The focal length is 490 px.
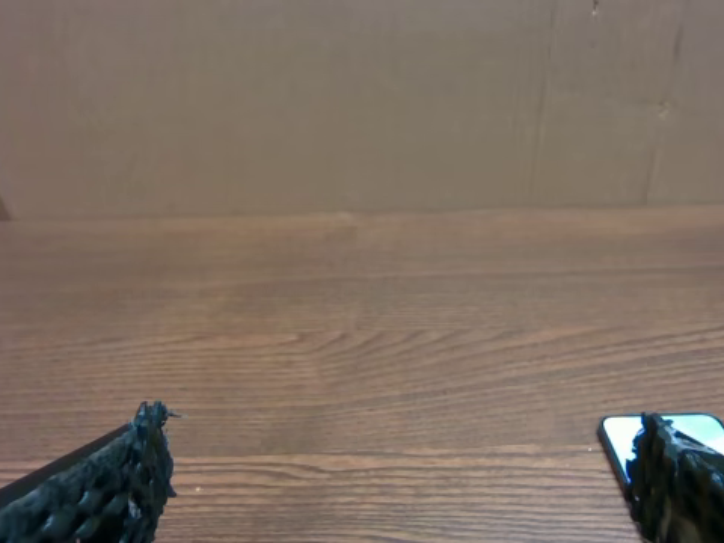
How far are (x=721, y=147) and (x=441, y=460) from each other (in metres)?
0.545

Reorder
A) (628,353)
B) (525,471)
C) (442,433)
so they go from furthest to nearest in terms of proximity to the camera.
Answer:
(628,353) > (442,433) > (525,471)

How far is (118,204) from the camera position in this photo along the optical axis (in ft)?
2.155

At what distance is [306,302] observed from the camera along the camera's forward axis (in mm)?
458

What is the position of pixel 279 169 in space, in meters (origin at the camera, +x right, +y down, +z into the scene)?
(-0.100, -0.126, 0.619)

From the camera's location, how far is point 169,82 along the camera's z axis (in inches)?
22.78

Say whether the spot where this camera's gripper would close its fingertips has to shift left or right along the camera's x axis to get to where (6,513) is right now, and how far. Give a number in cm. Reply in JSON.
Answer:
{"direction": "left", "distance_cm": 5.1}

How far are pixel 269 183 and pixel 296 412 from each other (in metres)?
0.364

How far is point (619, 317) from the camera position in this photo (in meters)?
0.402

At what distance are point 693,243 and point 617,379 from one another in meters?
0.267

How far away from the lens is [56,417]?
354 mm

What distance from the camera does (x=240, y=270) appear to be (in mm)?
519

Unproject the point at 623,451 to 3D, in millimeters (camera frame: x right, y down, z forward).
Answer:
(156, 107, 277)

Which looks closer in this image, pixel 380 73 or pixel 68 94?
pixel 380 73

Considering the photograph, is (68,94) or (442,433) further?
(68,94)

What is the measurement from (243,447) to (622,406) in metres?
0.250

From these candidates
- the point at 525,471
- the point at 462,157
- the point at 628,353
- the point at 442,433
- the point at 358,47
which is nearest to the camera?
the point at 525,471

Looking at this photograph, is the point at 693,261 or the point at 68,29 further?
the point at 68,29

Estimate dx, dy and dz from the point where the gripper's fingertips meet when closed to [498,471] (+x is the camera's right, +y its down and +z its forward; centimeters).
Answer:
(7.2, 8.4, 18.6)

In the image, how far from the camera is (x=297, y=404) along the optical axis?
0.345m

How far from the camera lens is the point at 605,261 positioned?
0.486m

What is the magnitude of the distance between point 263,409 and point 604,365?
250mm

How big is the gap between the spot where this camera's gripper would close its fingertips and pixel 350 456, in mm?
222

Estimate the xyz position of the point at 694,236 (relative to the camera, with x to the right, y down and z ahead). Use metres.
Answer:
(0.374, -0.040, 0.517)

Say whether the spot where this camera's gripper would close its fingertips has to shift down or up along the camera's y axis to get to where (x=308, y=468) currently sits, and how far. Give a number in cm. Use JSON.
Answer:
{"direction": "down", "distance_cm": 8.4}

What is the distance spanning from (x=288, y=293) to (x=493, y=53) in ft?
1.138

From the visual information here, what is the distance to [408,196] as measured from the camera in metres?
0.622
